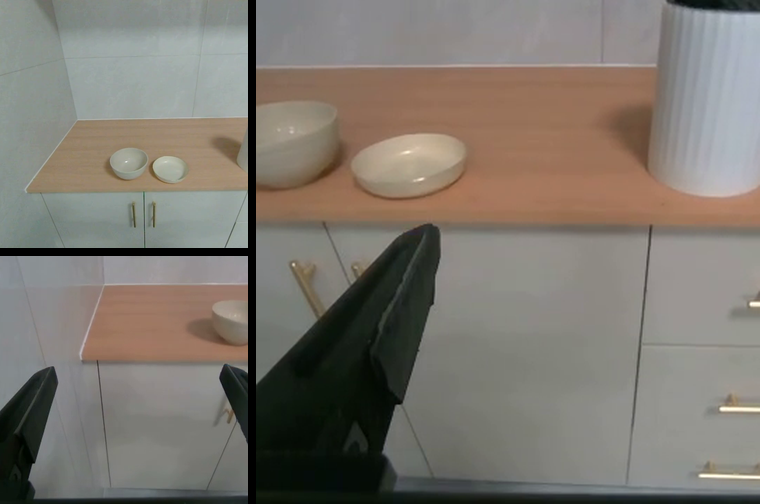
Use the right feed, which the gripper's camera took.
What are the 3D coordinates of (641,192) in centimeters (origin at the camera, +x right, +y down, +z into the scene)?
(15.3, -6.8, 50.7)

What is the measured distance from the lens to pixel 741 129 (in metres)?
0.430

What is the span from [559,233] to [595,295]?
0.111 metres

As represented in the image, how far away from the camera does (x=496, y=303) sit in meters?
0.621

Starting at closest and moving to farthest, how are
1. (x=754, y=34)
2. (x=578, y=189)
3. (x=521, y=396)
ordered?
(x=754, y=34) → (x=578, y=189) → (x=521, y=396)

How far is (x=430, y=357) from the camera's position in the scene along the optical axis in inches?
28.61

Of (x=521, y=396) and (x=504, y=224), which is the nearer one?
(x=504, y=224)

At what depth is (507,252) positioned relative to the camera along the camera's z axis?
0.558 m

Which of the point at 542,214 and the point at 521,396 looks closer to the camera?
the point at 542,214

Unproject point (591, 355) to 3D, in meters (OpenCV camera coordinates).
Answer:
(0.123, 0.154, 0.660)

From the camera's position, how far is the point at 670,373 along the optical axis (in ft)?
2.147

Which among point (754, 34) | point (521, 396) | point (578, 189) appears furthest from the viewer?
point (521, 396)

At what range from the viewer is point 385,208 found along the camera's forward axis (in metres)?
0.536

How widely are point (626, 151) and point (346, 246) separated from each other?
374 millimetres

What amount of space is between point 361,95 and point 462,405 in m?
0.580

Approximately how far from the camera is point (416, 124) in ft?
2.410

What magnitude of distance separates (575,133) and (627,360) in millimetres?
340

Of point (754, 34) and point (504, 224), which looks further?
point (504, 224)

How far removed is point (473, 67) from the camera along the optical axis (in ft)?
3.205

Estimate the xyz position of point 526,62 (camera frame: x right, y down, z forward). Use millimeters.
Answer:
(42, -399, 965)

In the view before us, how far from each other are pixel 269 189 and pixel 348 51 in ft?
1.851

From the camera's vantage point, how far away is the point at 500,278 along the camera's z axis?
58.7 cm

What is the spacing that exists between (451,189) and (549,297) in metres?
0.183
